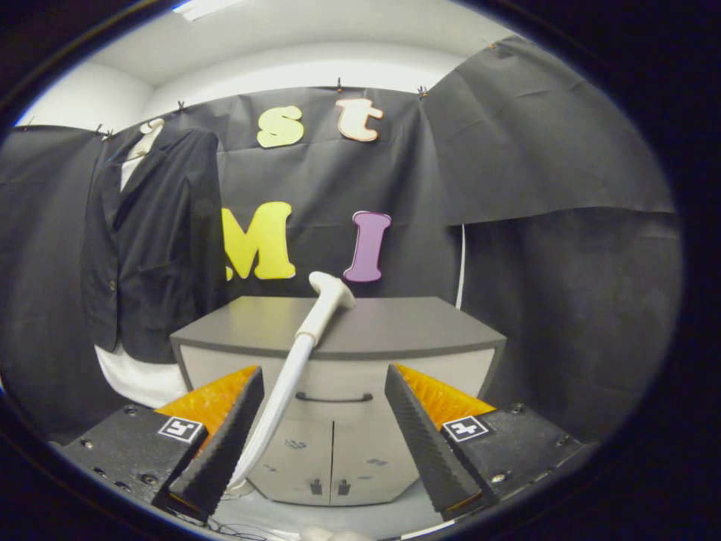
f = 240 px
<question>How much larger is the depth of the spot at pixel (205, 241) than that of the spot at pixel (298, 436)? Give it in inches. Digits only.</question>
<answer>5.1</answer>
<question>Given the spot at pixel (212, 344) and the spot at pixel (524, 269), return the one farther from the camera.</question>
<answer>spot at pixel (524, 269)</answer>
<question>Need to know if the spot at pixel (423, 349) is further from the camera than the spot at pixel (491, 210). Write 1 for yes and 0 for no.</question>
<answer>0</answer>
<question>How far is the spot at pixel (261, 195) from me, looking through this camera? Give it in inches. Digits only.</question>
<answer>34.6</answer>
<question>What distance separates the spot at pixel (212, 344) from the spot at pixel (298, 436)? Give it in inches. Digits only.</question>
<answer>10.6</answer>
